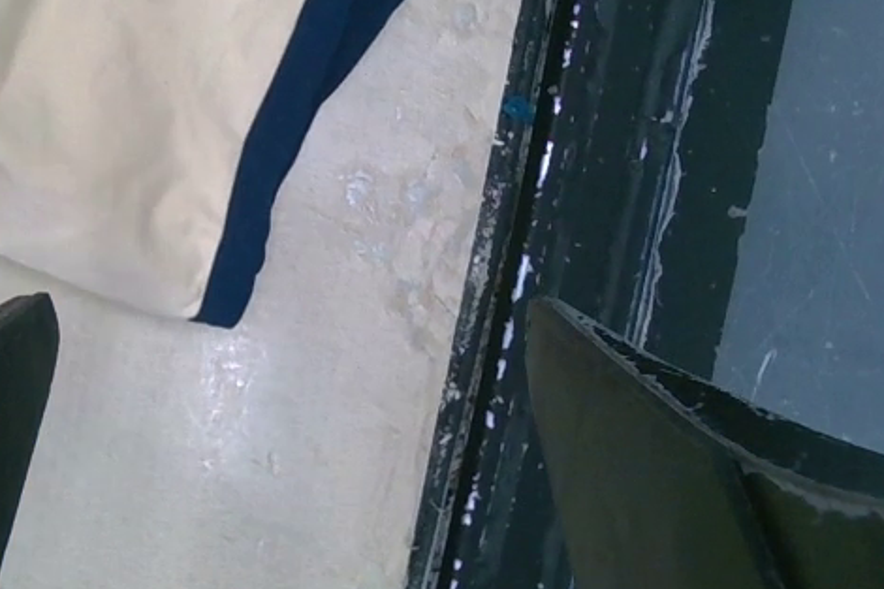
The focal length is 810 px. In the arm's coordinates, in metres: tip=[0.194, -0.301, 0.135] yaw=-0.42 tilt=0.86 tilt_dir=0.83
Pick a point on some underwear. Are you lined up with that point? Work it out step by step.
Underwear: at (38, 31)
Spot straight below the gripper: (181, 249)
Offset right in the picture: about -0.040 m
Offset up in the picture: about 0.063 m
Picture right, in the arm's axes = (cos(yaw), sin(yaw)) = (cos(-0.42), sin(-0.42)) = (0.913, -0.408)
Picture up, in the arm's axes = (-sin(yaw), cos(yaw)) = (0.408, 0.913)
Move = offset right * picture right + offset up * picture up = -0.040 * (0.913, -0.408) + 0.063 * (0.408, 0.913) = (-0.011, 0.074) m
Goal = tip + move = (0.194, -0.301) + (-0.011, 0.074) = (0.183, -0.227) m
Length of the move = sqrt((-0.011)^2 + 0.074^2) = 0.075 m
Lined up (within 0.02 m)? 0.075 >= 0.02, so no
